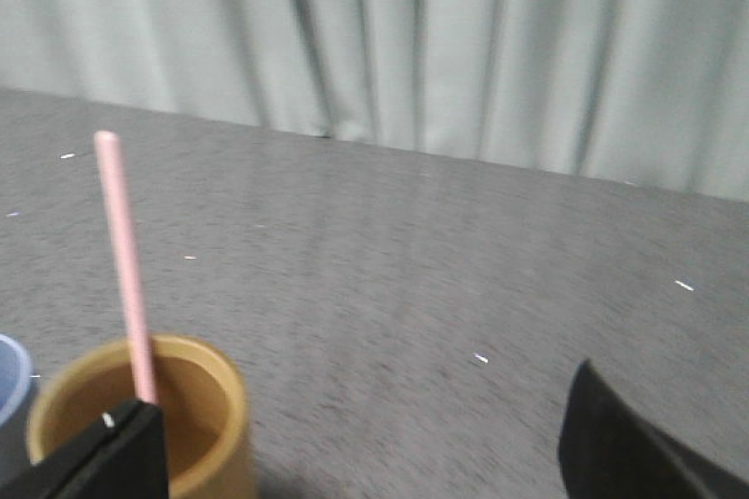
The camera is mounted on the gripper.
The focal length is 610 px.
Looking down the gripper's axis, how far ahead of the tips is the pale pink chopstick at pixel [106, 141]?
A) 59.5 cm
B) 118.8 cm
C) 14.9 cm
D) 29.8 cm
C) 14.9 cm
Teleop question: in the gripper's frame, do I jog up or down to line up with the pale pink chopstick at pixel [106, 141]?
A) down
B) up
B) up
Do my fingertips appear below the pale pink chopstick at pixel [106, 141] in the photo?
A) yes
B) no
A) yes
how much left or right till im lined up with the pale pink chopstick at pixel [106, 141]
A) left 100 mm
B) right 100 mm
A) left 100 mm
